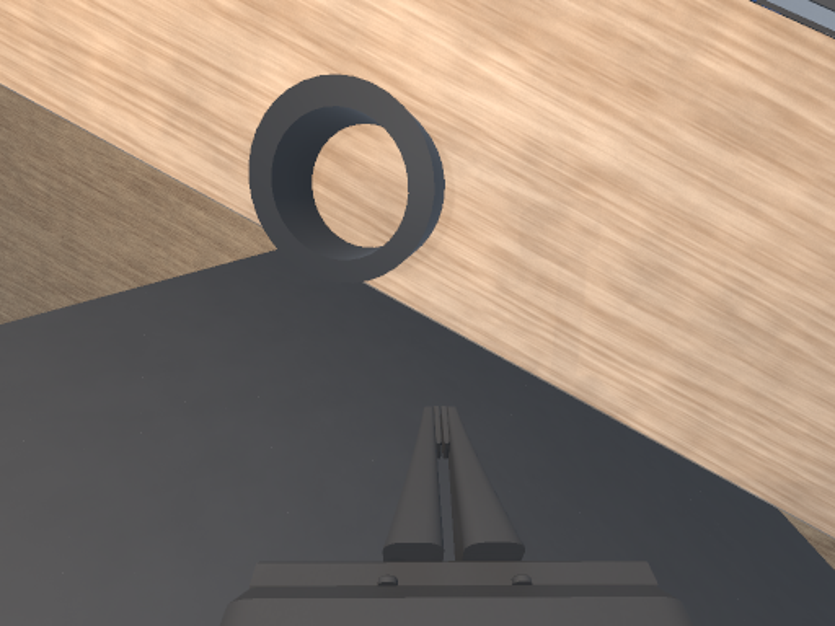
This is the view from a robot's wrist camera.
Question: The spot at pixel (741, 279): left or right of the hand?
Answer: right

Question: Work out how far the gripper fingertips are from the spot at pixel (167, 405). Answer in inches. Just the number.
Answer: 17.4

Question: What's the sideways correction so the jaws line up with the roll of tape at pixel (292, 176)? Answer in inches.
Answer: 3.3 left

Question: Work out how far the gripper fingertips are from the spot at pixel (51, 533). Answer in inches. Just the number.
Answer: 14.8

